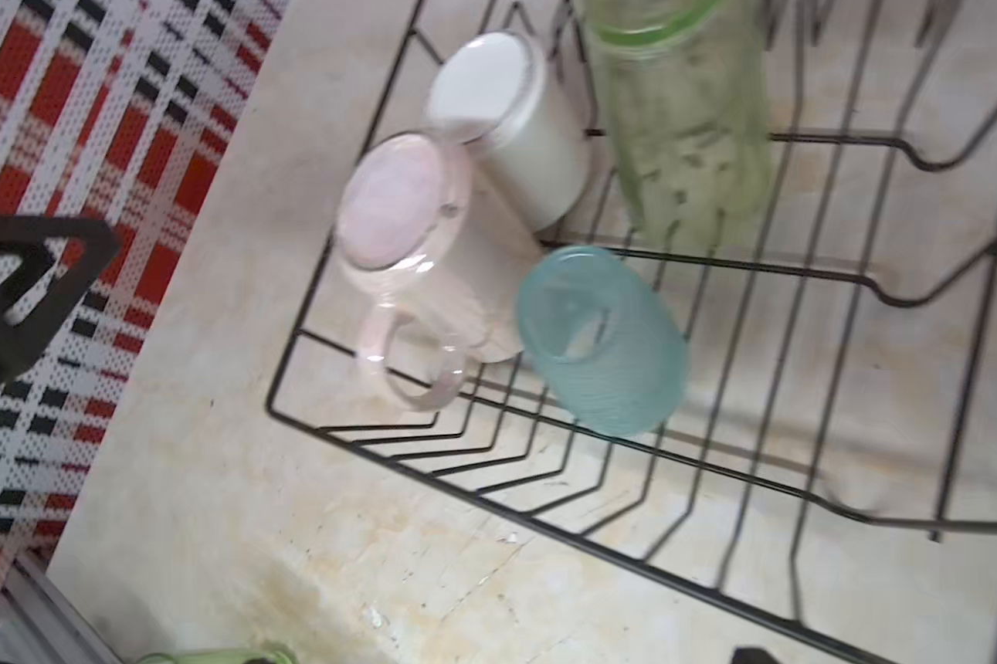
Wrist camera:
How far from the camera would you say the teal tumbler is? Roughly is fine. 22 cm
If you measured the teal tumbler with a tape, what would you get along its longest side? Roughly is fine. 10 cm
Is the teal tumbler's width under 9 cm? yes
